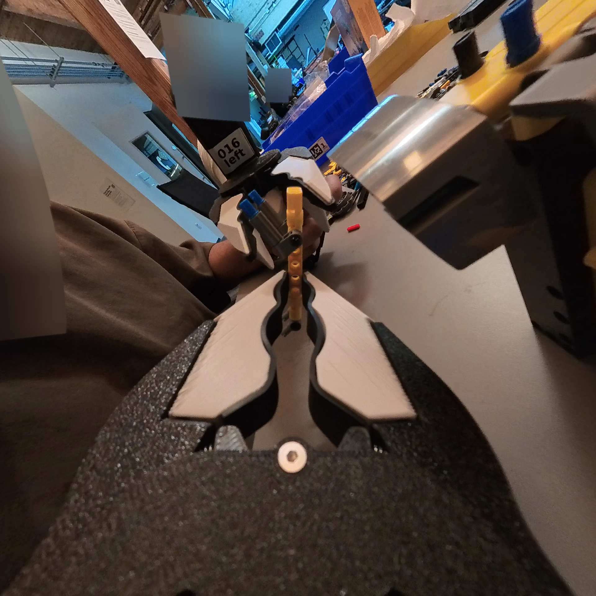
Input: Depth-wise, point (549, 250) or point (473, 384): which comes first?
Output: point (549, 250)
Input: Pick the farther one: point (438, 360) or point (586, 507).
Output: point (438, 360)
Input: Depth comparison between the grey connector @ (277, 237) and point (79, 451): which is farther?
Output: point (79, 451)
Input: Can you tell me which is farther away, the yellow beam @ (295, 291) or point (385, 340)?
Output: yellow beam @ (295, 291)
